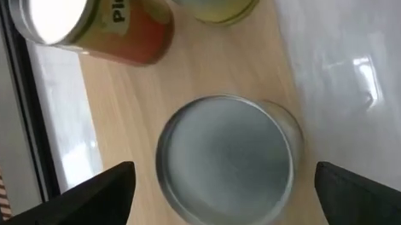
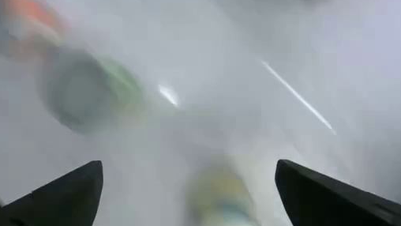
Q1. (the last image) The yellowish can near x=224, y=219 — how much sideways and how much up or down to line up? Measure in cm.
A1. 4.9 centimeters to the right; 13.5 centimeters down

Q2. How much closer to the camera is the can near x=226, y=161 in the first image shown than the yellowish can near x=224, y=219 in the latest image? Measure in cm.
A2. 15.3 centimeters

